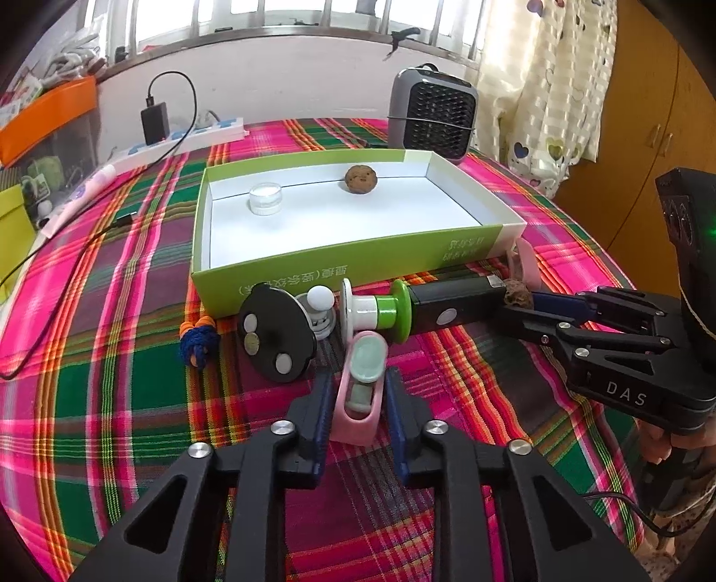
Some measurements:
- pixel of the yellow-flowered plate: Yellow-flowered plate not found.
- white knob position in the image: (320, 305)
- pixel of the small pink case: (358, 394)
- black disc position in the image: (273, 334)
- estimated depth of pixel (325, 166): 24.1 cm.
